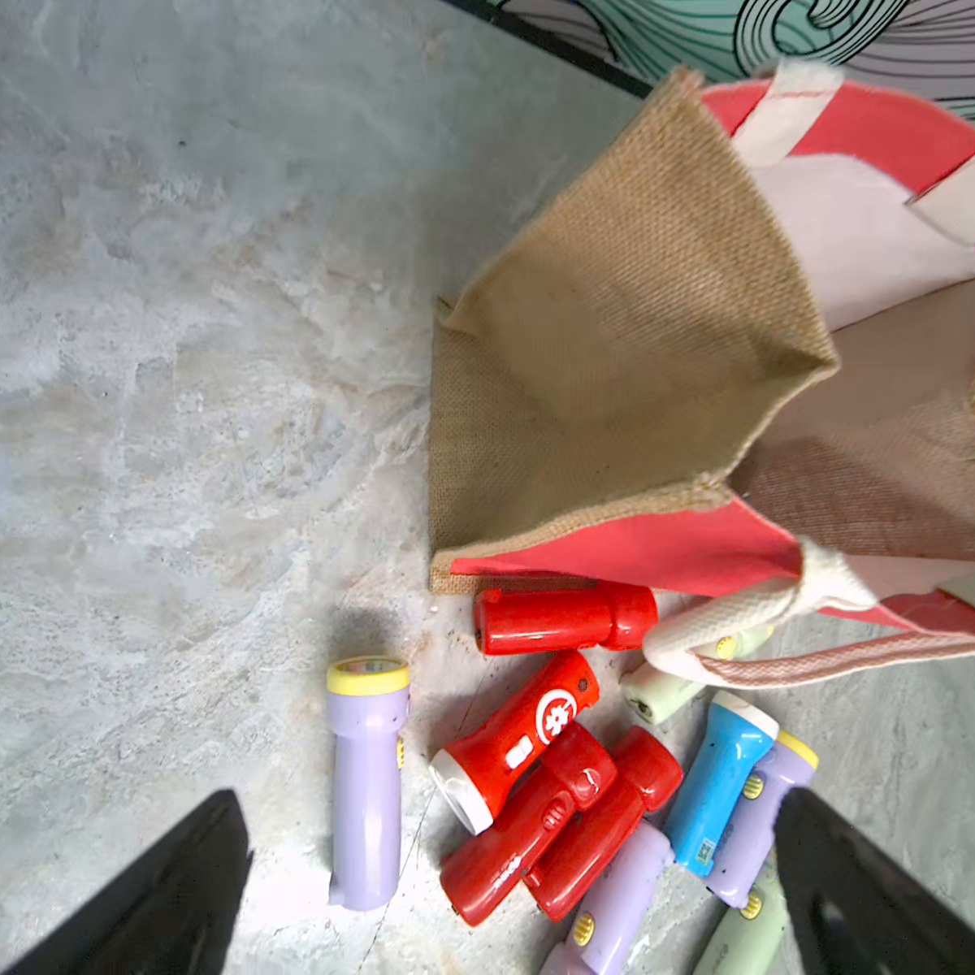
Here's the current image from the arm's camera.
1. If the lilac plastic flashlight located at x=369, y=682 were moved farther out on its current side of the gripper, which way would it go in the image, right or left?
left
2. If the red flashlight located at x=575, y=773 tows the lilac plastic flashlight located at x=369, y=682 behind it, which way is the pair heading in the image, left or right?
right
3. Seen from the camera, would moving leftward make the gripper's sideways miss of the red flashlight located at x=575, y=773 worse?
yes
